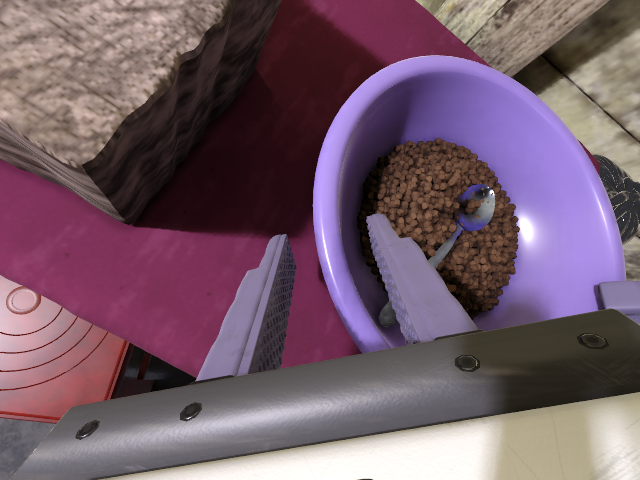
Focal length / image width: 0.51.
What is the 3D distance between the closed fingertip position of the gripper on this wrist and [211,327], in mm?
103

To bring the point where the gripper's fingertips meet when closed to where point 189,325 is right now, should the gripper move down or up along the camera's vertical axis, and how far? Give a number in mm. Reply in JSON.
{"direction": "down", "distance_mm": 56}

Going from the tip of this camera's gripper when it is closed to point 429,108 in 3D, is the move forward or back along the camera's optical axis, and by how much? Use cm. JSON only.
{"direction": "forward", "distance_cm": 8.5}

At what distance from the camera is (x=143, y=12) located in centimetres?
13.4

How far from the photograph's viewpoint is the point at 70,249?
0.704 feet

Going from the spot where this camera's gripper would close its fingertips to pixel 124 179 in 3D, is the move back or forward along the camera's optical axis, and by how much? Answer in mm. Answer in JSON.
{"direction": "back", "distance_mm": 51}

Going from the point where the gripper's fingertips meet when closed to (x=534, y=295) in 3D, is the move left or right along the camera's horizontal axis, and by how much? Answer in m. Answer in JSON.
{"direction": "right", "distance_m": 0.192}

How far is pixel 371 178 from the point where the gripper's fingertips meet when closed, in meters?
0.107

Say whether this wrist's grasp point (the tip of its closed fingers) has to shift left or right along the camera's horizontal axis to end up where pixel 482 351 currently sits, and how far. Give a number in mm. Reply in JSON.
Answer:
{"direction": "right", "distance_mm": 27}

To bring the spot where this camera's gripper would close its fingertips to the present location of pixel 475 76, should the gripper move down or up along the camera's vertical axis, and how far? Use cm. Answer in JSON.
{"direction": "up", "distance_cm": 13.5}

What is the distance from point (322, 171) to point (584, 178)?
0.250 metres

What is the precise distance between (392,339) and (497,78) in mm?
230

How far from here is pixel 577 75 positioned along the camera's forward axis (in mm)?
452

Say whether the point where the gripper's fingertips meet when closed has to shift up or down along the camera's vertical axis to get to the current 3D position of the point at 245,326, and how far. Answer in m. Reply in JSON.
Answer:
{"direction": "down", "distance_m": 0.029}

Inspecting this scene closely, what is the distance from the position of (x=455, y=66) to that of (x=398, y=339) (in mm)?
219

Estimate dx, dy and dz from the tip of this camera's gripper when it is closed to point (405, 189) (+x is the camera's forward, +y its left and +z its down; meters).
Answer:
(0.073, -0.065, -0.044)

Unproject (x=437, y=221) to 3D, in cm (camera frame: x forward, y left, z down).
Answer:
(27.3, -9.5, -1.5)

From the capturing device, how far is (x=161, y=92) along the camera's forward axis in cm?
13.3

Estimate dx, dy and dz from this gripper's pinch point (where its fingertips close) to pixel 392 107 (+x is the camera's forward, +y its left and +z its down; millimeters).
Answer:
(58, -51, -106)

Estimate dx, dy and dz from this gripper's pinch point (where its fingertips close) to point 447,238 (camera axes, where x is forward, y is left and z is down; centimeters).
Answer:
(7.4, -10.0, -0.3)
